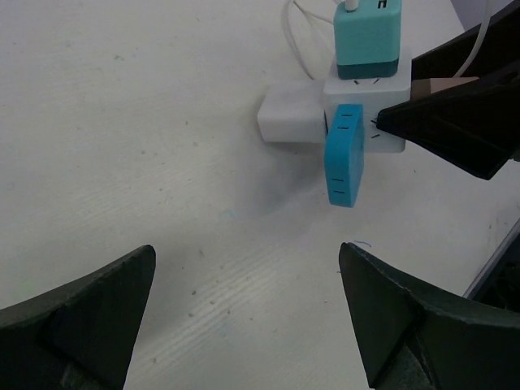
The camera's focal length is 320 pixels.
1. After a quarter turn to the right, which edge would the blue plastic plug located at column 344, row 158 be closer to, the top or bottom?
Bottom
2. For someone behind the camera facing the same way, is the blue plastic plug on their right-hand side?
Yes
